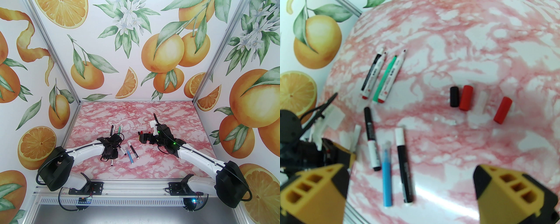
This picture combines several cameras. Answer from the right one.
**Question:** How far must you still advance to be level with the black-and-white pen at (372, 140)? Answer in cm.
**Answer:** 16.4 cm

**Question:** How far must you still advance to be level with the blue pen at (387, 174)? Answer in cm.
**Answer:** 10.1 cm

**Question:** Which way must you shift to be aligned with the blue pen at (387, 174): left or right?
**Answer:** Left

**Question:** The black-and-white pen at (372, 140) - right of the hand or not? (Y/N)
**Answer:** N

